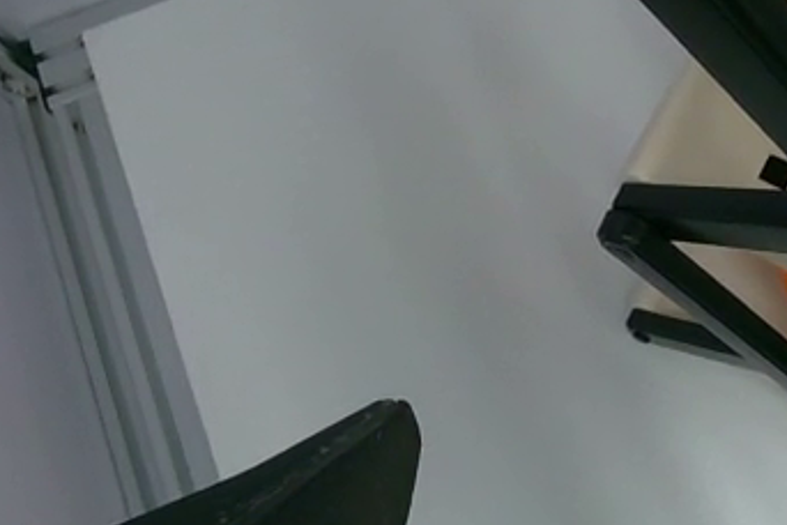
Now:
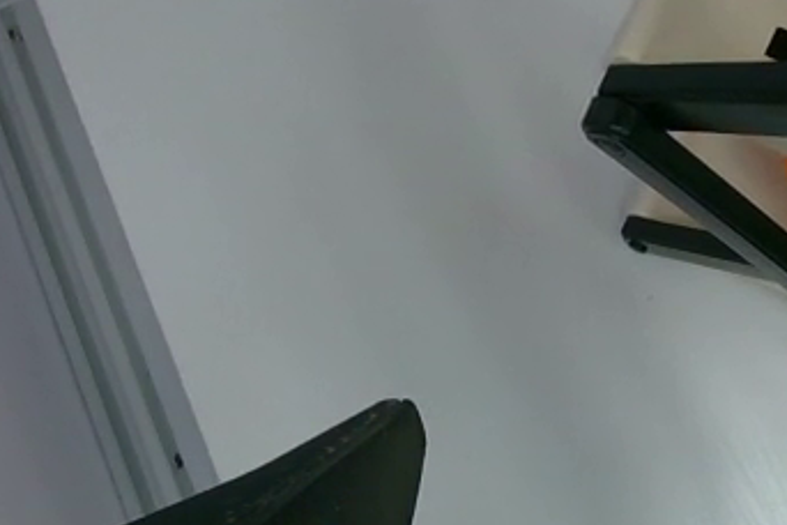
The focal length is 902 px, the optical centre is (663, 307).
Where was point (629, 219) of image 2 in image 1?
[633, 312]
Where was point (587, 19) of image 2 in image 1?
[601, 127]
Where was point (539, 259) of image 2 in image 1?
[549, 345]
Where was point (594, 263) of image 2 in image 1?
[600, 351]
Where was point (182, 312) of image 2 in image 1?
[215, 385]
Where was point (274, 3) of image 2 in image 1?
[316, 105]
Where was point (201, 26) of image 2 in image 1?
[248, 123]
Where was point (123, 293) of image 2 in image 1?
[160, 366]
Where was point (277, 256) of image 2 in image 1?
[306, 336]
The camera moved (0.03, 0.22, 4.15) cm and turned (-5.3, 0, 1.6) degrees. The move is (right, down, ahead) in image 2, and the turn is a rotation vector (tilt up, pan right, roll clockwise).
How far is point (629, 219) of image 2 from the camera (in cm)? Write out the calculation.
Same point in image 1: (633, 312)
Lens distortion: small
Corrected for the turn = (633, 312) rotated by (5.3, 0, -1.6) degrees = (632, 229)
Parallax in y = 229 − 219 = 10 px
Pixels from centre = 229 − 307 = -78 px
Depth = (focal length × move down − pixels from centre × move ahead) ÷ parallax = (902 × 0.22 − (-78) × 4.15) ÷ 10 = (198.44 − (-323.7)) ÷ 10 = 522.14 ÷ 10 = 52.2 cm
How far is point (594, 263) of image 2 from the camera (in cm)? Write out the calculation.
Same point in image 1: (600, 351)
Lens distortion: small
Corrected for the turn = (600, 351) rotated by (5.3, 0, -1.6) degrees = (600, 269)
Parallax in x = 600 − 594 = 6 px, too small to triangulate
Estimated depth ≈ 53.6 cm
